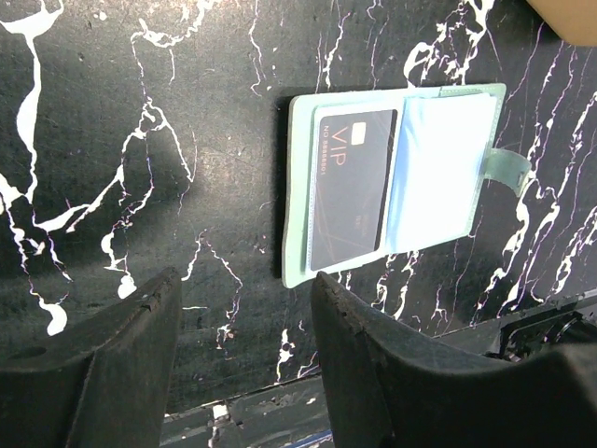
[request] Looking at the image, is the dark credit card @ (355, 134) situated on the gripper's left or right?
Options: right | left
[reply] right
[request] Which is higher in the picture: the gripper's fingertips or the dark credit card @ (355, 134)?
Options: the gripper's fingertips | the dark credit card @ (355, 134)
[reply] the dark credit card @ (355, 134)
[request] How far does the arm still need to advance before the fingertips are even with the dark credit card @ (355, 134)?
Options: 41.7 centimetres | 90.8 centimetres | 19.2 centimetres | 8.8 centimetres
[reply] 8.8 centimetres
